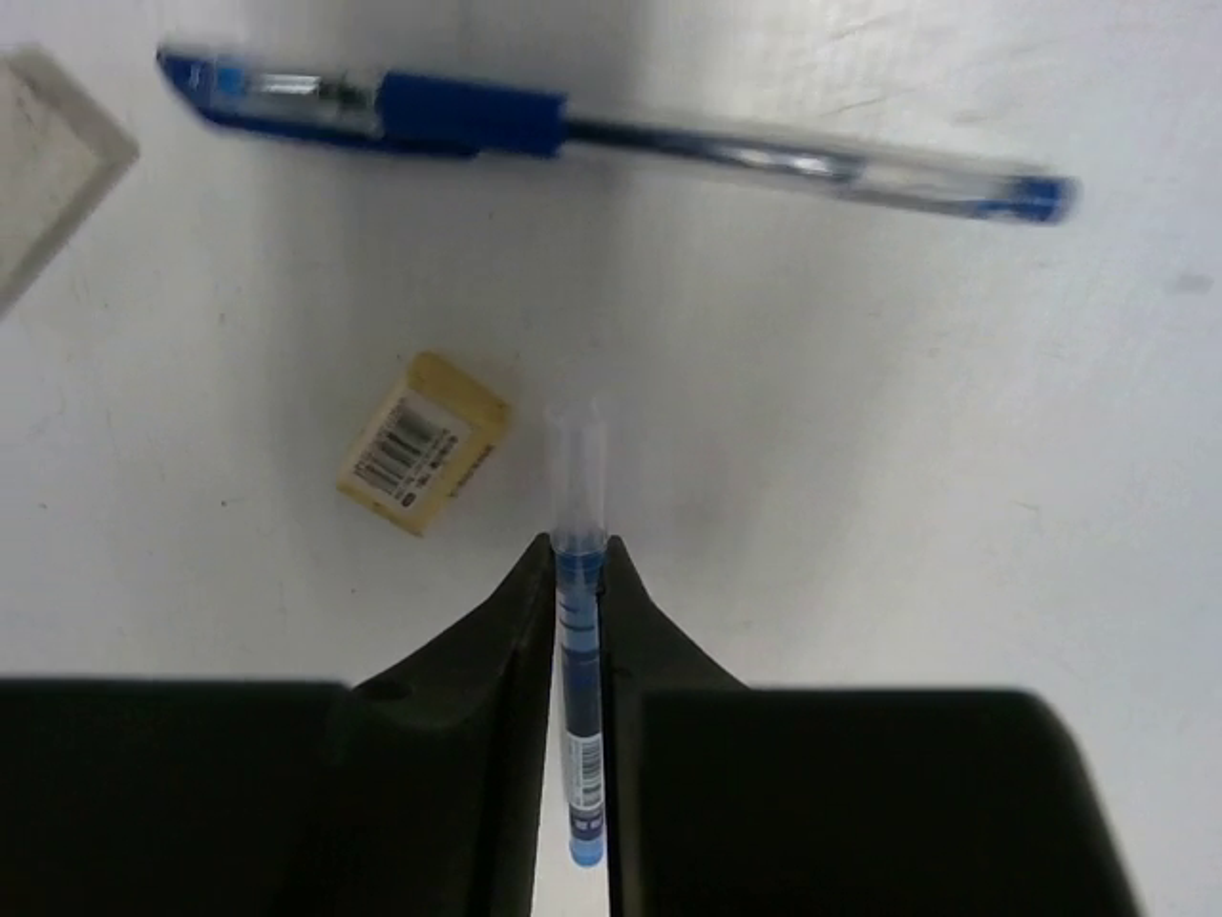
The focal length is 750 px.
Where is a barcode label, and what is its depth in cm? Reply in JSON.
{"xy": [424, 465], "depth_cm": 15.0}
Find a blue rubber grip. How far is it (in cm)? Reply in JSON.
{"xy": [474, 115], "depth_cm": 12.1}
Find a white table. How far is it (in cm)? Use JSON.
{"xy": [917, 478], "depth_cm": 15.7}
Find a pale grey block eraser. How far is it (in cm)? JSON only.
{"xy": [46, 163], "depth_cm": 12.4}
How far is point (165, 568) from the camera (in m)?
0.183
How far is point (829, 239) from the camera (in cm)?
13.4
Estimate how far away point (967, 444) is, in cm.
15.3
